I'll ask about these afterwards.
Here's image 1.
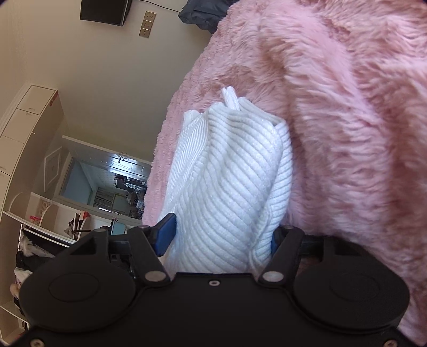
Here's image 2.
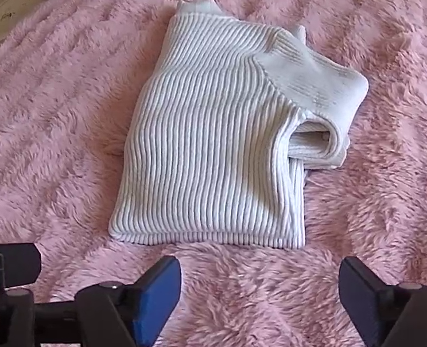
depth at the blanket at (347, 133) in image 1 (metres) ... 0.07
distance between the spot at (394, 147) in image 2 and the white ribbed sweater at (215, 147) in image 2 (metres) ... 0.16
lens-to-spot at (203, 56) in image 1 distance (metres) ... 0.64
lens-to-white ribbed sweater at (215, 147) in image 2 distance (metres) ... 0.35
